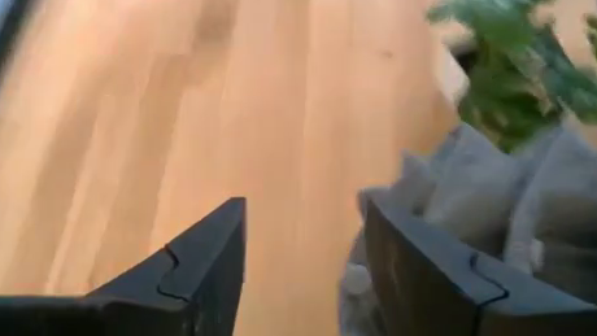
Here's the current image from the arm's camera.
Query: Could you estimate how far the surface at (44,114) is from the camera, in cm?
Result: About 47.9 centimeters.
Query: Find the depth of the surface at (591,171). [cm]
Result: About 26.6 centimeters.
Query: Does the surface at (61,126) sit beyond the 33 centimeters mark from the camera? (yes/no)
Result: Yes.
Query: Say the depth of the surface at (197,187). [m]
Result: About 0.436 meters.
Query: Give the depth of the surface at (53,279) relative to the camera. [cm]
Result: About 40.0 centimeters.
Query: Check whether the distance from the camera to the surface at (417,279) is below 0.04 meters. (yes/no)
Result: No.
